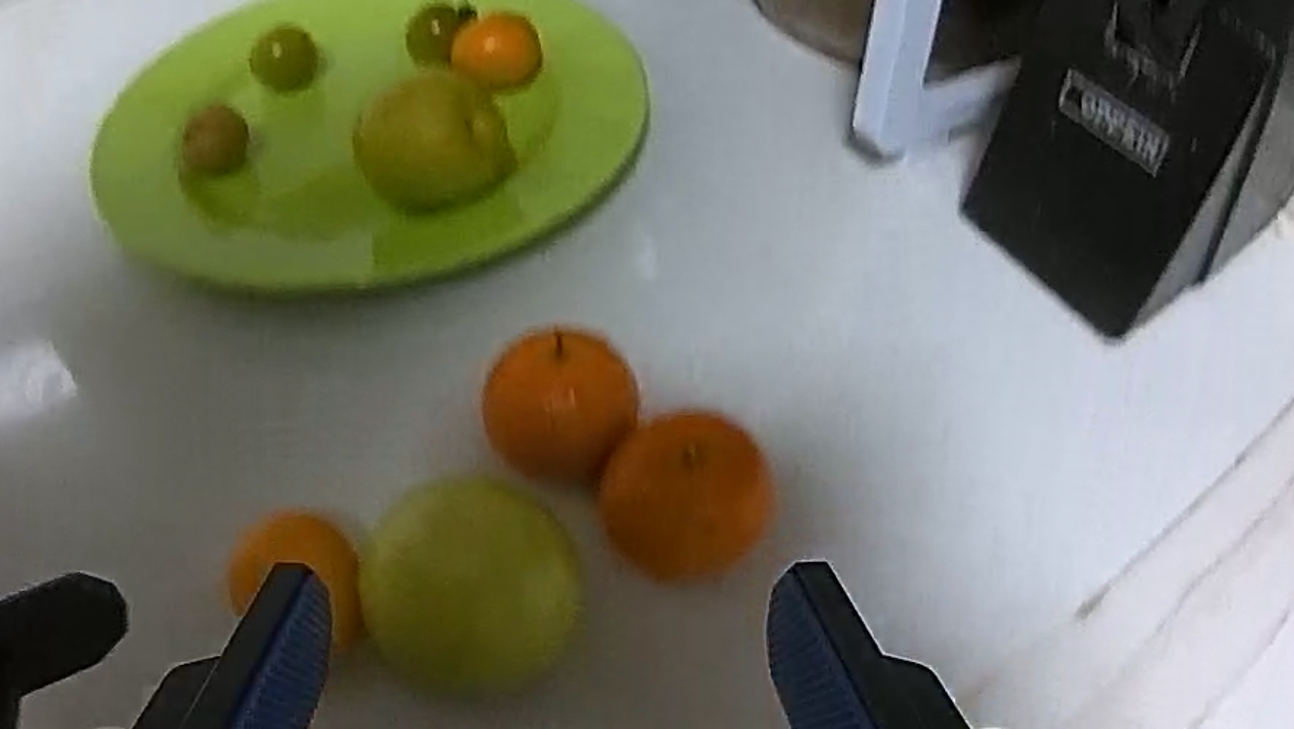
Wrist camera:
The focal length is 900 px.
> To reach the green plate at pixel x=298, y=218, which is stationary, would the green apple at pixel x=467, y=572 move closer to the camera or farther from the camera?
farther
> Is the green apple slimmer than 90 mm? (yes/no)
yes
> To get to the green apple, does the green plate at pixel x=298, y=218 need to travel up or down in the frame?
down
